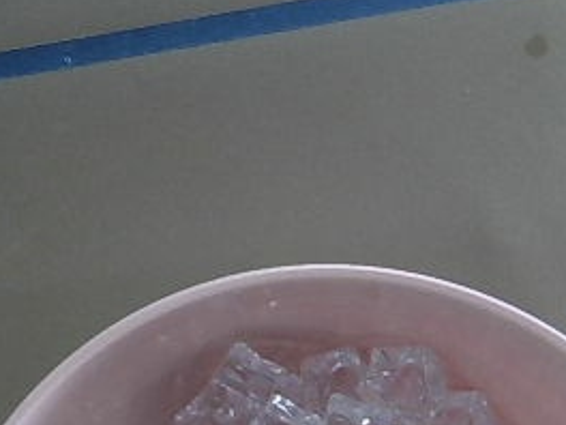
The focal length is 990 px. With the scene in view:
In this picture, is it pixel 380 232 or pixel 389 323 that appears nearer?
pixel 389 323

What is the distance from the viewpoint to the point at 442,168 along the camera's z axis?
351mm

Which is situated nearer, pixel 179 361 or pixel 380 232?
pixel 179 361

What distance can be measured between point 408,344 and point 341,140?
0.294 ft

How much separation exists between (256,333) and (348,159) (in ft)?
0.294

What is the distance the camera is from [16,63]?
0.353 meters

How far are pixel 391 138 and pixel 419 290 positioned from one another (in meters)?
0.110

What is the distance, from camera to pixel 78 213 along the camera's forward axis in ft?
1.140

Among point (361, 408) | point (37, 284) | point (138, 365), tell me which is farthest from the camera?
point (37, 284)

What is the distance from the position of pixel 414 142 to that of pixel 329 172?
0.031 m

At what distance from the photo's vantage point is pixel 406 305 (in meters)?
0.263

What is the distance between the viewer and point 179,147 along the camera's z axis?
35.1 centimetres

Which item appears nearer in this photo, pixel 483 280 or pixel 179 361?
pixel 179 361

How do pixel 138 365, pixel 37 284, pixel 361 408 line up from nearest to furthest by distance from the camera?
pixel 138 365
pixel 361 408
pixel 37 284

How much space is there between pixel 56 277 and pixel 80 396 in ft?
0.315

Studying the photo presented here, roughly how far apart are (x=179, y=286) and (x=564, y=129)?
0.142m

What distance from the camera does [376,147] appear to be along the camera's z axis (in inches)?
13.85

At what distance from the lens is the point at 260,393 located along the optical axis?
30.0 centimetres

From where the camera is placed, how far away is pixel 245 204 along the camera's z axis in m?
0.349

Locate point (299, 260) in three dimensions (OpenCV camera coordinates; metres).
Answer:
(0.005, 0.017, 0.347)

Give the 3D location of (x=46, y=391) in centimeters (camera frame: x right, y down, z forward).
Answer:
(-5.9, 4.5, 24.3)

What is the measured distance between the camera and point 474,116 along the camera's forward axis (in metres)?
0.354

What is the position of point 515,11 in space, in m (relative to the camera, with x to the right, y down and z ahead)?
(0.079, -0.069, 0.358)
